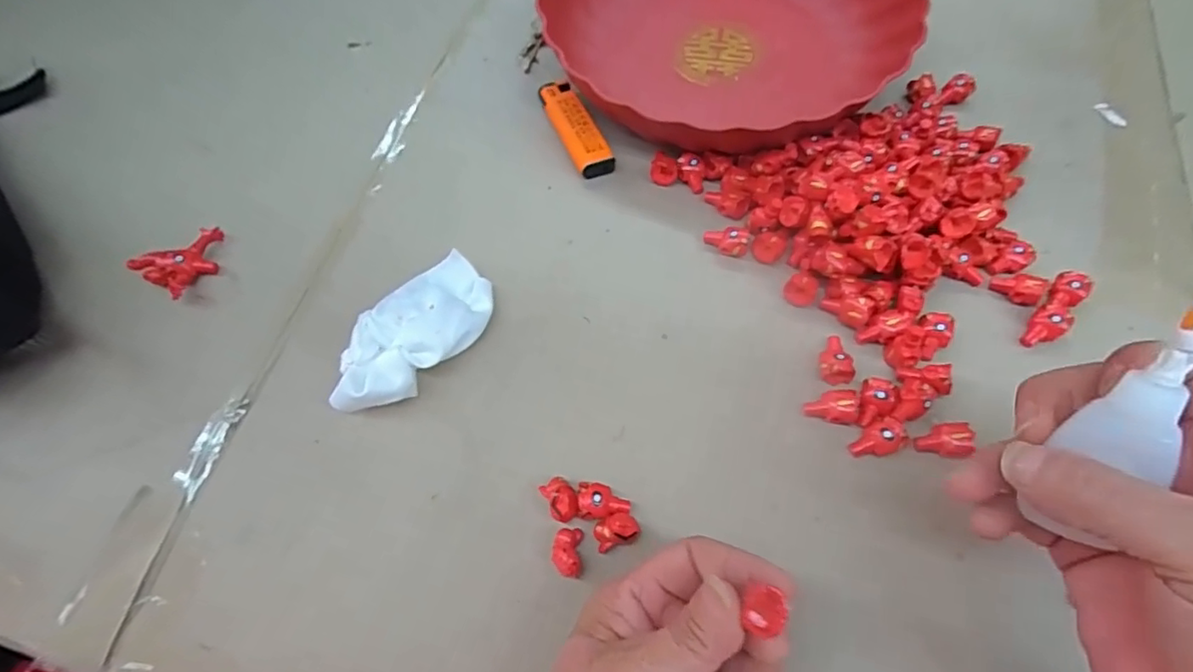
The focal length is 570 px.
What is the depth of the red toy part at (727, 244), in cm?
33.1
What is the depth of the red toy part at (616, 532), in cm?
26.3
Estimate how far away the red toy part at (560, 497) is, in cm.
26.8
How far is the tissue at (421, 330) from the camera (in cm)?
29.7
